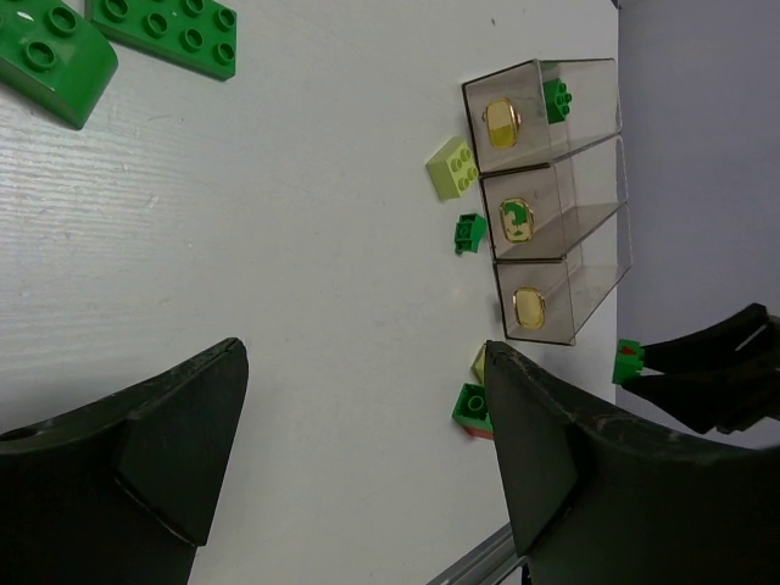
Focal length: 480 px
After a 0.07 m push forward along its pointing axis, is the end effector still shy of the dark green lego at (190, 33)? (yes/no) Yes.
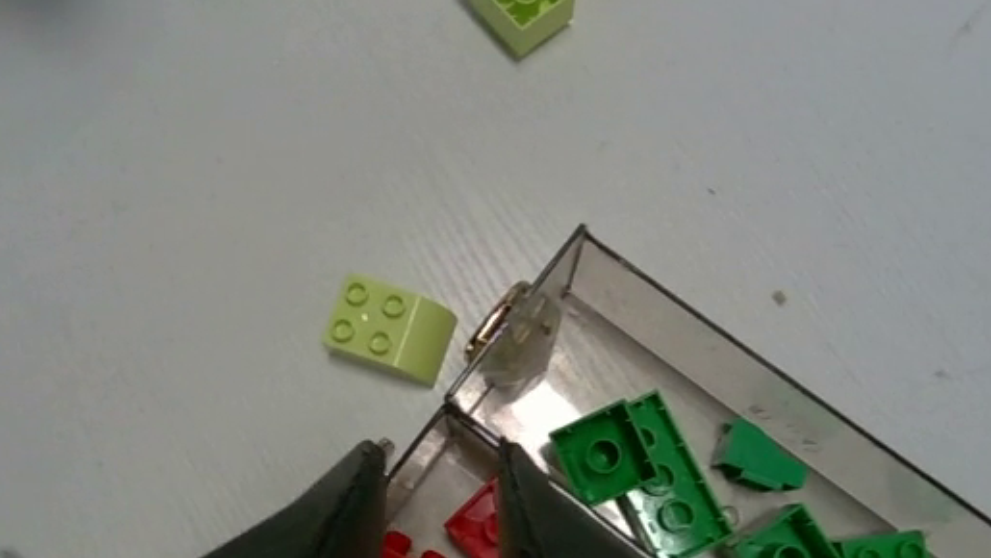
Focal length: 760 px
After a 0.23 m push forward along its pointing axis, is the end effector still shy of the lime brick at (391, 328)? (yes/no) No.
